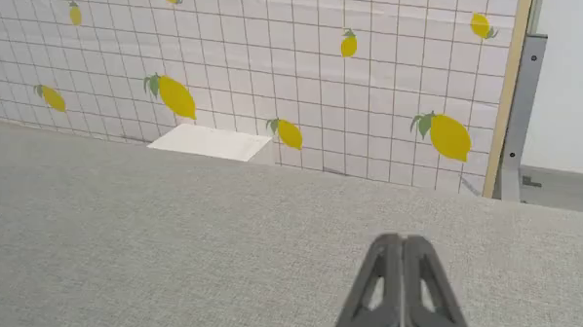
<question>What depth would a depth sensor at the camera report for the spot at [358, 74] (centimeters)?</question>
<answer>84.4 cm.</answer>
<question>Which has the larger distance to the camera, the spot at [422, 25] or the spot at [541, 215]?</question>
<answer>The spot at [422, 25].</answer>
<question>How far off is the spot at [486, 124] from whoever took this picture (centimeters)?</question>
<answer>78.2 cm.</answer>
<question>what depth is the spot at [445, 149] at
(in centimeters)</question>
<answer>83.5 cm.</answer>
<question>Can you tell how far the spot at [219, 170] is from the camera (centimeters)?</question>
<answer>45.8 cm.</answer>
